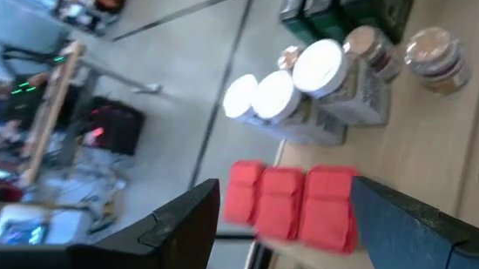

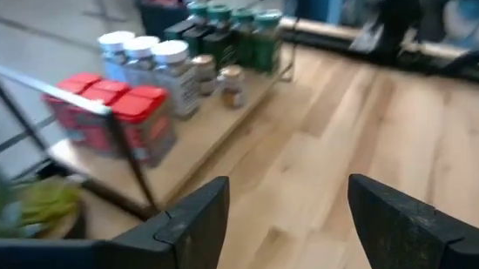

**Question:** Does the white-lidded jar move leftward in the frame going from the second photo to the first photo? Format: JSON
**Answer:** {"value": "no"}

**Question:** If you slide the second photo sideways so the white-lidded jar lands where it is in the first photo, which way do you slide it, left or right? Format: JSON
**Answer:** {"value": "right"}

